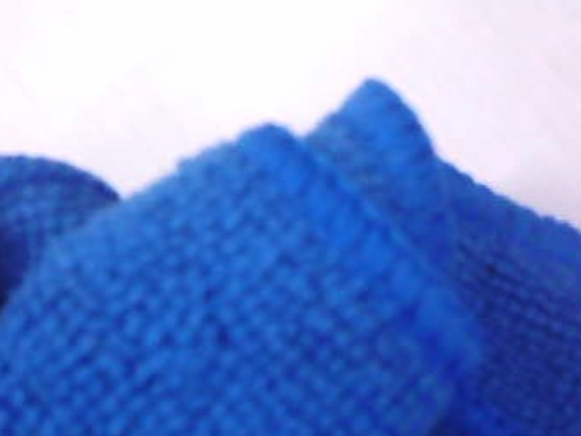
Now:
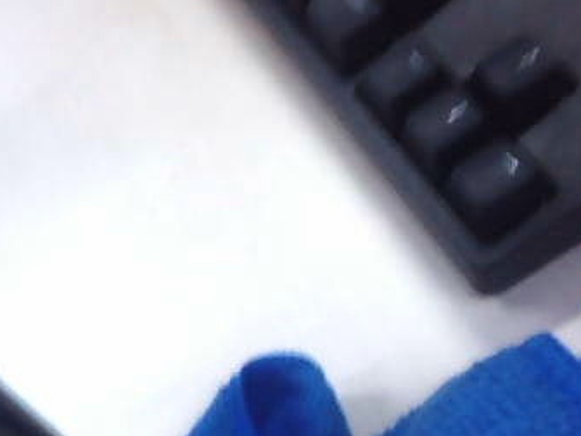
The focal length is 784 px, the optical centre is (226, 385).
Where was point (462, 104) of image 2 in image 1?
out of view
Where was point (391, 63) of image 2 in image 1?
out of view
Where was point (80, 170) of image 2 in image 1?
out of view
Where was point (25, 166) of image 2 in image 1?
out of view
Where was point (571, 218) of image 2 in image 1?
out of view
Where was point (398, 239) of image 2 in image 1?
out of view
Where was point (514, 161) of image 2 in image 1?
out of view
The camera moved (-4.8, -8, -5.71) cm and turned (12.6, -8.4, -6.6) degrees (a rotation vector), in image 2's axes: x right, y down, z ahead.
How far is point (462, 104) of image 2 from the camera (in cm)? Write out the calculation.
Match in image 1: out of view, so can't triangulate
Depth by eye ≈ 18.6 cm
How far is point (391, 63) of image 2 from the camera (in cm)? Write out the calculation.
Match in image 1: out of view, so can't triangulate
Depth by eye ≈ 19.8 cm
